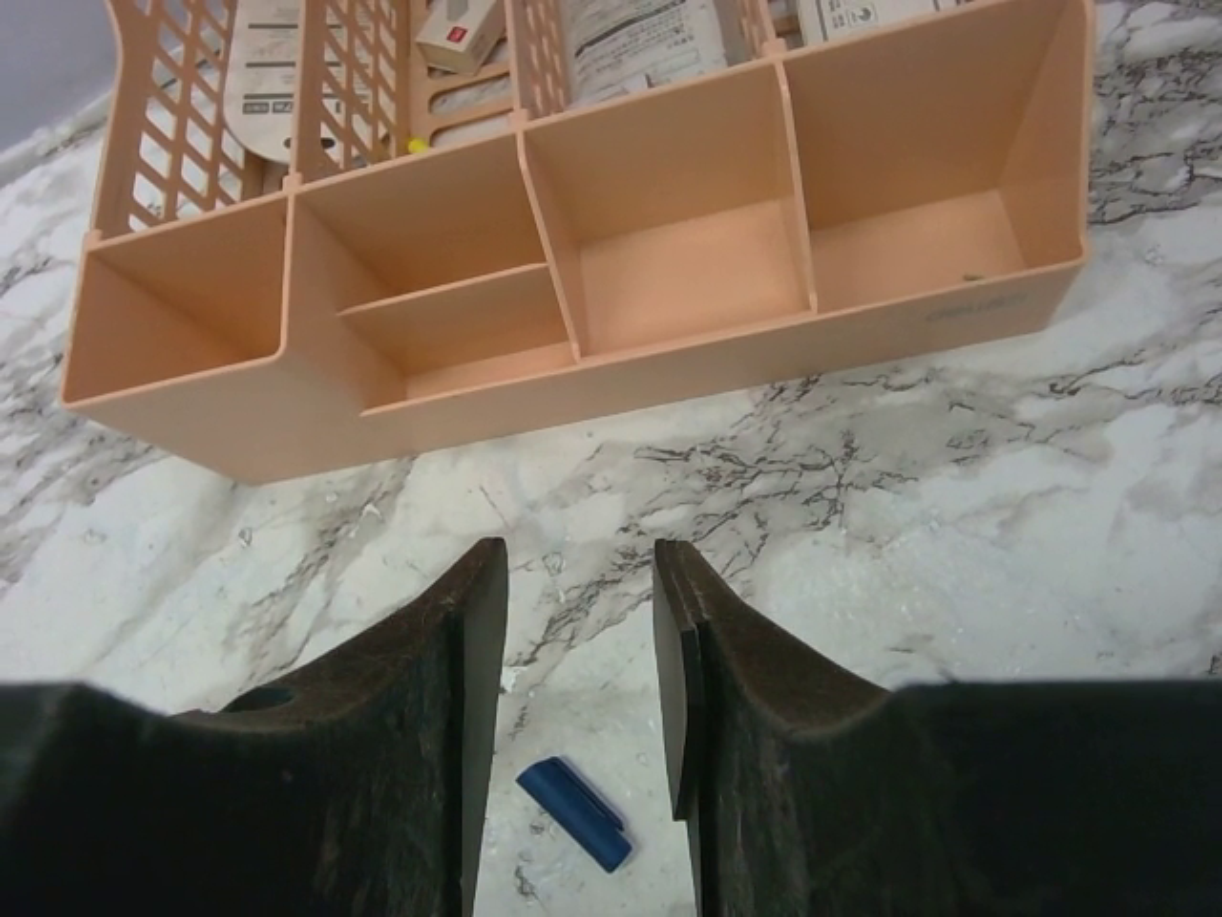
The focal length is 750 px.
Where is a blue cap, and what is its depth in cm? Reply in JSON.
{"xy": [573, 812], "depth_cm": 23.9}
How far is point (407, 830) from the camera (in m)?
0.072
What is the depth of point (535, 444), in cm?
29.4
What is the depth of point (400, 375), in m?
0.298
